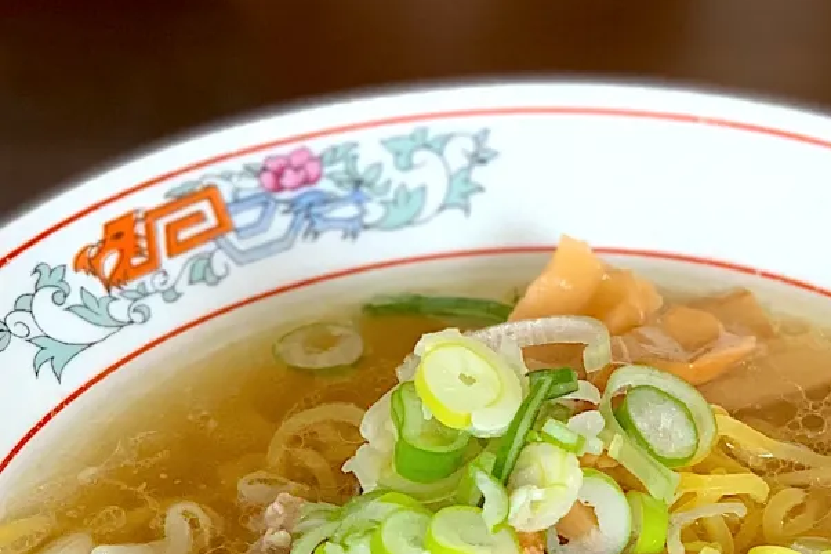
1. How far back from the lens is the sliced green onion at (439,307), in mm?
Depth: 373mm.
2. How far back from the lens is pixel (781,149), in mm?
Depth: 369mm.
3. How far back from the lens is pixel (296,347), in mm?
Depth: 368mm.
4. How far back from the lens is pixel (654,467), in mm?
Depth: 312mm.
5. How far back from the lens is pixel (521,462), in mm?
Depth: 299mm.
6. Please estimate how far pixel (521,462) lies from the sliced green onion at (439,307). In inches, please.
About 3.2in apart.
